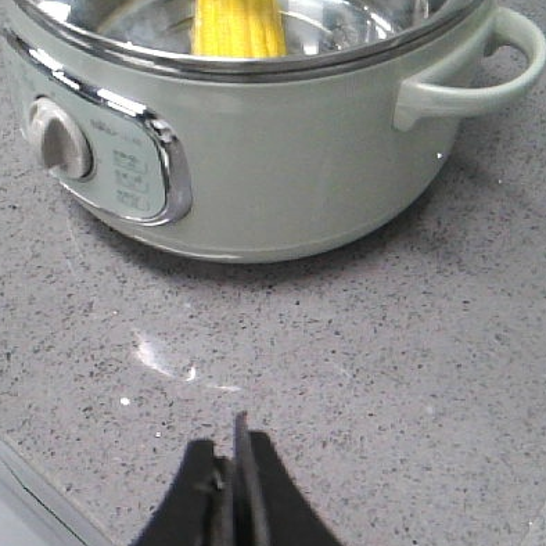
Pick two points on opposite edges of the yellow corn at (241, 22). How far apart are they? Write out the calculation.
True size ≈ 4.7 cm
Edge pixels: (193, 22), (282, 22)
Size in the image = 282 - 193 = 89 px
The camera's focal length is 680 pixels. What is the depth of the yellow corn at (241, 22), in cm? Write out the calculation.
Distance from the camera = focal length · true size / size in the image = 680 · 4.7 / 89 = 35.9 cm
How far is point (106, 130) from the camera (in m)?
0.292
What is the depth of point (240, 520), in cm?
9.5
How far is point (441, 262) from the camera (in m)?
0.378
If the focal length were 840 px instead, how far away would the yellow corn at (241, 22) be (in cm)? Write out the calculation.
Distance from the camera = focal length · true size / size in the image = 840 · 4.7 / 89 = 44.4 cm
